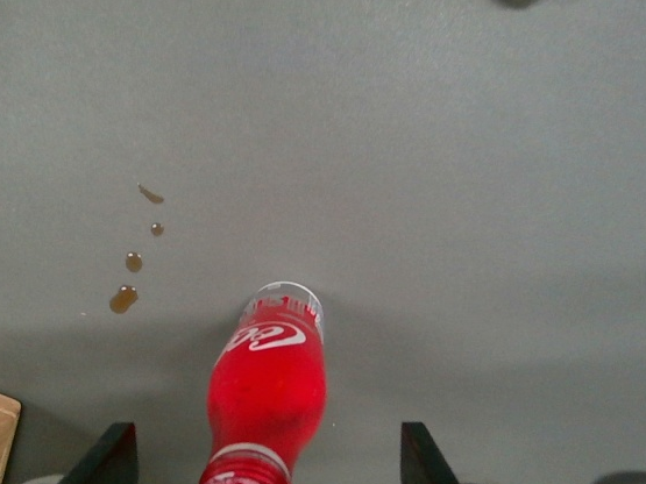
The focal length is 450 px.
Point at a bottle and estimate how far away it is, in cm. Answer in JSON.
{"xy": [262, 434], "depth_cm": 14.9}
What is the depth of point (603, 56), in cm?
26.3
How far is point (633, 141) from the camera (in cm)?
27.3
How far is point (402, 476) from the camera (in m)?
0.13
